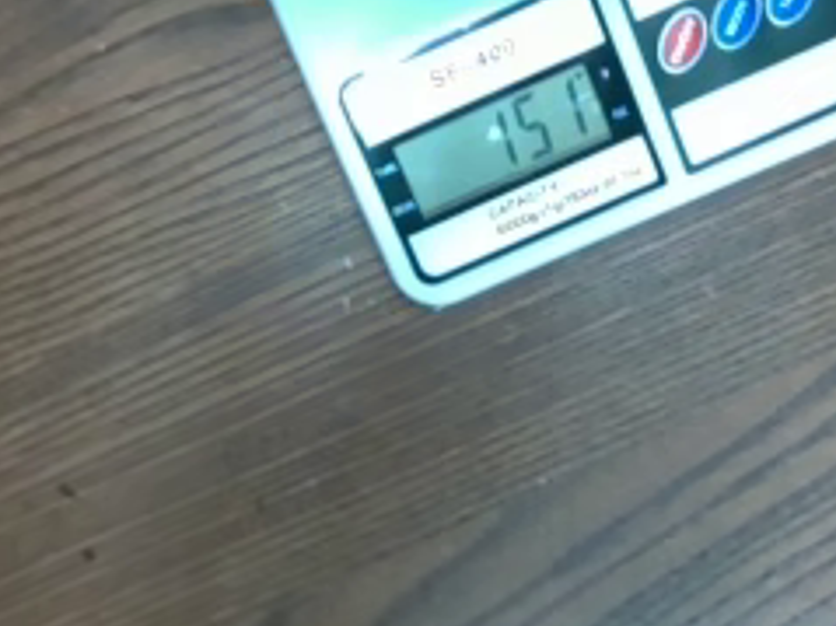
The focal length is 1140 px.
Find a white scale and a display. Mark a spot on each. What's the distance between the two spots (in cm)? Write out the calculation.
White scale: pixel (599, 29), depth ≈ 28.2 cm
Display: pixel (529, 127), depth ≈ 28.9 cm
Gap in the image plane ≈ 2.8 cm
Depth gap = 28.9 − 28.2 = 0.7 cm
Total distance = √(gap in the image plane² + depth gap²) = √(2.8² + 0.7²) = 2.9 cm
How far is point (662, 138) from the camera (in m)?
0.29
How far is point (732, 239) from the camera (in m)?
0.31
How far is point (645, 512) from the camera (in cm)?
31.7
